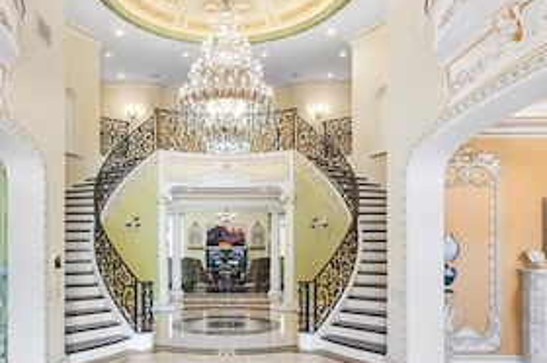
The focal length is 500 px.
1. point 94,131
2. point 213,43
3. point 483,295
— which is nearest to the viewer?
point 483,295

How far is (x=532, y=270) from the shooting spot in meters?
6.68

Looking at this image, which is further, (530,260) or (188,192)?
(188,192)

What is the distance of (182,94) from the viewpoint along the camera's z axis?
8.96 meters

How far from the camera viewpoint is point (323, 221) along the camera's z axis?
11.9 meters

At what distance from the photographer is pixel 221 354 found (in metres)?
7.54

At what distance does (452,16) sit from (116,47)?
31.0ft

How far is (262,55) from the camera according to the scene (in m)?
13.0

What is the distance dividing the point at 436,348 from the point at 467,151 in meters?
2.63

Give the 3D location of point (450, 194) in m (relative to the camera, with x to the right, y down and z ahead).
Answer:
(2.26, 0.22, 6.90)

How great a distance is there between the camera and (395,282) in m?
6.22

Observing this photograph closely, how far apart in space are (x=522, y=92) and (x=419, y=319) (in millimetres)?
2720

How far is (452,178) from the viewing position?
22.6 feet

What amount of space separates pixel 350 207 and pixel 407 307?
496cm

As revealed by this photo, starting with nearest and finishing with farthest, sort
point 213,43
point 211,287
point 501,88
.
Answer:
point 501,88 < point 213,43 < point 211,287

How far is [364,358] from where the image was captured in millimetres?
7008

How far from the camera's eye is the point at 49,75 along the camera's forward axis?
5.94 metres

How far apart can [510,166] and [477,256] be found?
124cm

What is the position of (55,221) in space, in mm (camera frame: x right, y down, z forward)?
(-2659, 495, 5782)

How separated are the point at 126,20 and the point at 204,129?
3.34 meters

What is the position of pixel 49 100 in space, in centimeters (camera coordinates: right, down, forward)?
(-271, -95, 587)

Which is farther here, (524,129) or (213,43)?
(213,43)

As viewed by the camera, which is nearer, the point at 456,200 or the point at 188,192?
the point at 456,200
